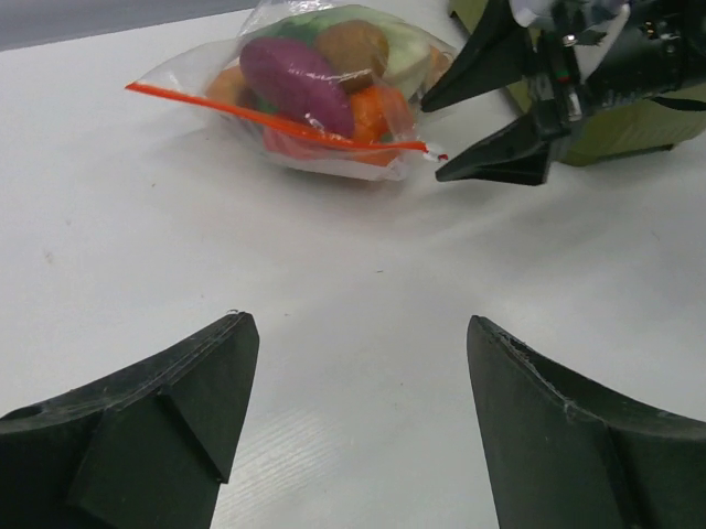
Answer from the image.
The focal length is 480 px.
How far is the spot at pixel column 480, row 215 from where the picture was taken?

It's roughly 47.6 cm from the lens.

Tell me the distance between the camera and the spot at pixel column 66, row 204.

Maybe 42.3 cm.

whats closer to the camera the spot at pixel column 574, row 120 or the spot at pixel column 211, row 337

The spot at pixel column 211, row 337, I think.

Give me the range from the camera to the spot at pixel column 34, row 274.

Around 38.7 cm.

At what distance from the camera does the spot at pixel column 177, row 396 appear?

Roughly 9.6 cm from the viewpoint.

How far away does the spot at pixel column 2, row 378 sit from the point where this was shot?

Roughly 34.4 cm.

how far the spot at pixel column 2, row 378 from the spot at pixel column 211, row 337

approx 31.2 cm

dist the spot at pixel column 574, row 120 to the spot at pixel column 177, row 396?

About 25.7 cm.

